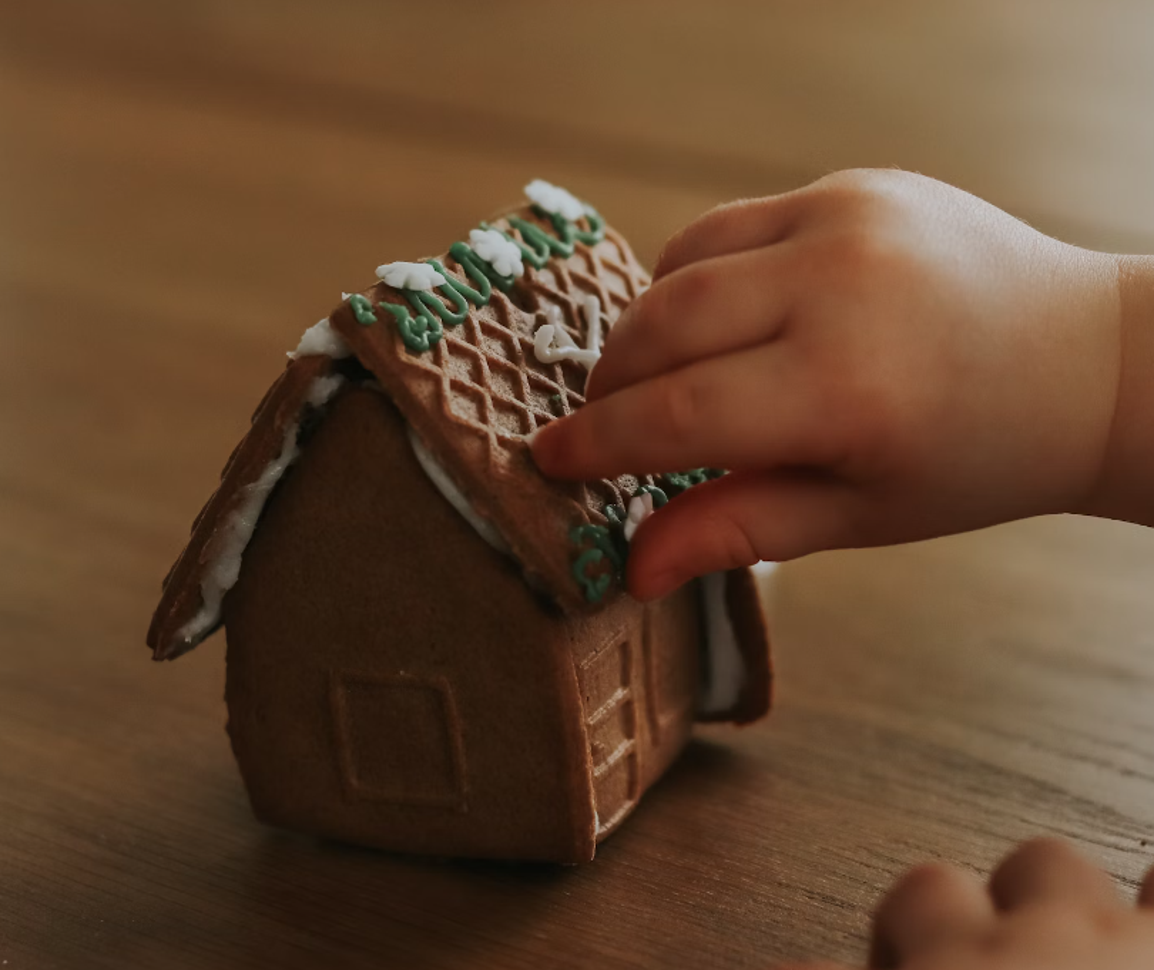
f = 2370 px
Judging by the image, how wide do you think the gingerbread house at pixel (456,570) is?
Approx. 9.0 centimetres
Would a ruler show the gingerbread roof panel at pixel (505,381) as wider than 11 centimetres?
No
